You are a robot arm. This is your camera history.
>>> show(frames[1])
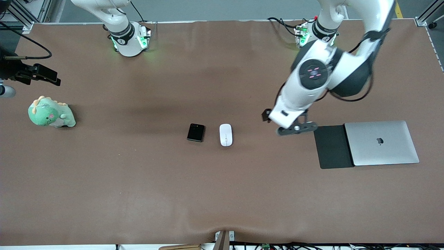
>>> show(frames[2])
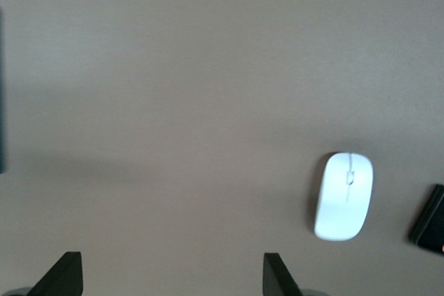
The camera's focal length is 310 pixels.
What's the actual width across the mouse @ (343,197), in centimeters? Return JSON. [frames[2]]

{"value_cm": 5.9}

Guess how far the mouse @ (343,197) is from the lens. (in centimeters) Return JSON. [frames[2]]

{"value_cm": 35.8}

